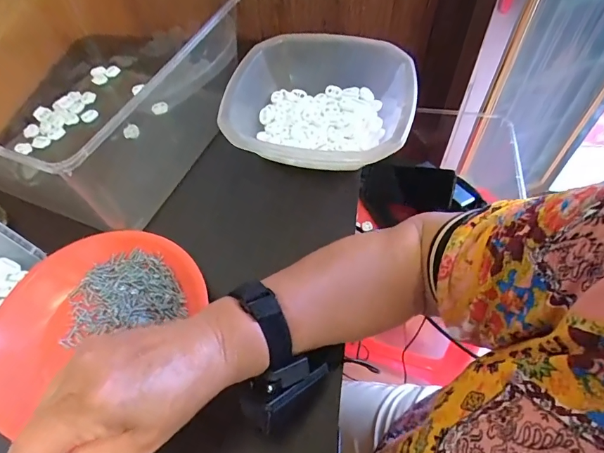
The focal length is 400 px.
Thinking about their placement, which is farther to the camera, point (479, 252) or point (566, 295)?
point (479, 252)

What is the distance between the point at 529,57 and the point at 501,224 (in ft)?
1.927

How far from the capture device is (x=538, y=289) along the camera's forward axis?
24.4 cm

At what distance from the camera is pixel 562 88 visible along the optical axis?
85.7cm

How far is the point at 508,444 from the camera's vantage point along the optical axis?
208 mm

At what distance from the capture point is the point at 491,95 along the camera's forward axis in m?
0.768

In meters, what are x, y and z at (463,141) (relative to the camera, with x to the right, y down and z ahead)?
(0.335, -0.177, 0.826)

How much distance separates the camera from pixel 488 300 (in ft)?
0.914

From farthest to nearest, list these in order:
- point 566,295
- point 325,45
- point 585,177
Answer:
1. point 585,177
2. point 325,45
3. point 566,295

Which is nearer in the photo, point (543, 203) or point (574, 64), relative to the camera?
point (543, 203)

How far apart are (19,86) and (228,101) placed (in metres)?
0.519

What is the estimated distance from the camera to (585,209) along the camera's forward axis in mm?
229

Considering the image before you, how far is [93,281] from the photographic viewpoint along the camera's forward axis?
40.2cm

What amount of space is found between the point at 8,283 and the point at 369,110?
439mm

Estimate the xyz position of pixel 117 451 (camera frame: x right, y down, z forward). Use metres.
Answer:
(-0.106, 0.129, 0.229)

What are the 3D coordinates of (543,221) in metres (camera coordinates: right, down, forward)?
(0.153, -0.003, 0.253)

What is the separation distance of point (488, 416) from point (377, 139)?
316 mm

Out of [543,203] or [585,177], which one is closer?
[543,203]

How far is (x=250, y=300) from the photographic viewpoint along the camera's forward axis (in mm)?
295

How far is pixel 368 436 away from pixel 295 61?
492mm

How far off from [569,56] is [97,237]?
888mm

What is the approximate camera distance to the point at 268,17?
0.628m

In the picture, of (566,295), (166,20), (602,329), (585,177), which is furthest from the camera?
(585,177)
